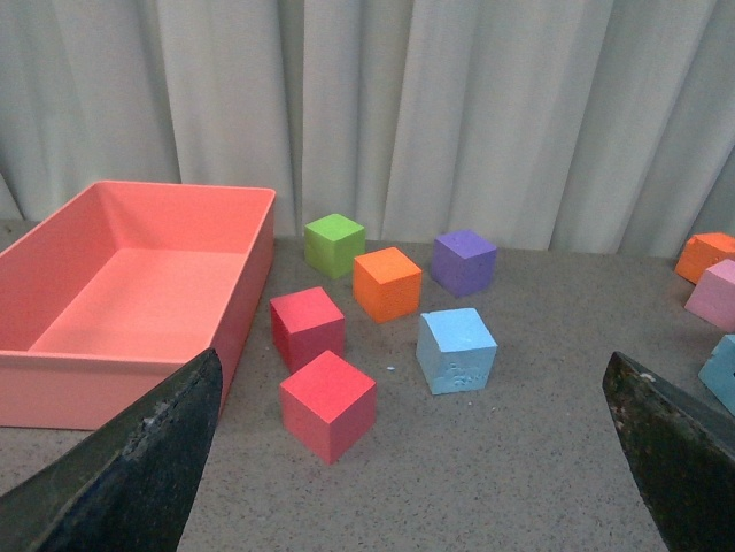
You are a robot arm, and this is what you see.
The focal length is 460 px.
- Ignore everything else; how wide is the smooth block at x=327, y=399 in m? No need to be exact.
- 0.08 m
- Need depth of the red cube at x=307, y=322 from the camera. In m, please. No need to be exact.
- 0.46 m
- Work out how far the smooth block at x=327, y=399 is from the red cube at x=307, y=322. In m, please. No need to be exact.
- 0.10 m
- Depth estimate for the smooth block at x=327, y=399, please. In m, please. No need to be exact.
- 0.38 m
